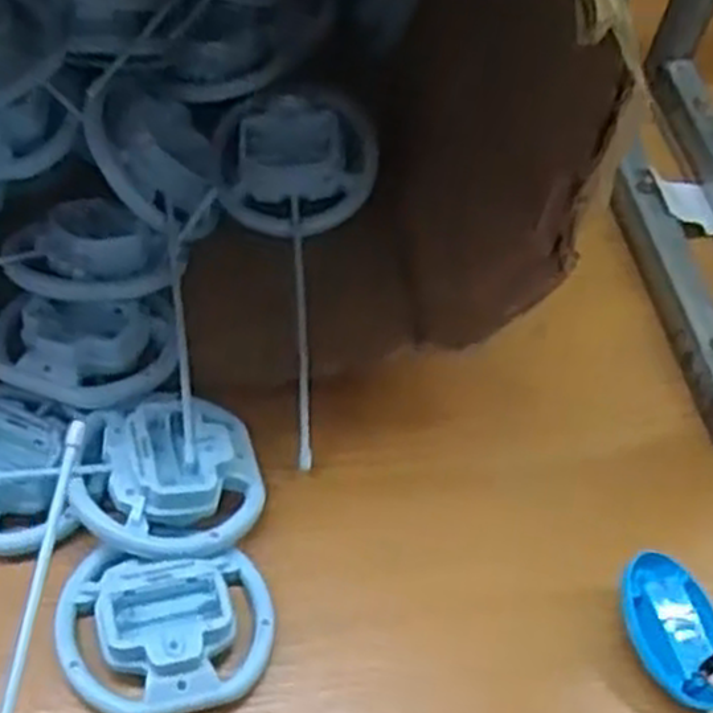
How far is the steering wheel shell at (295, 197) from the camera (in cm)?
61.1
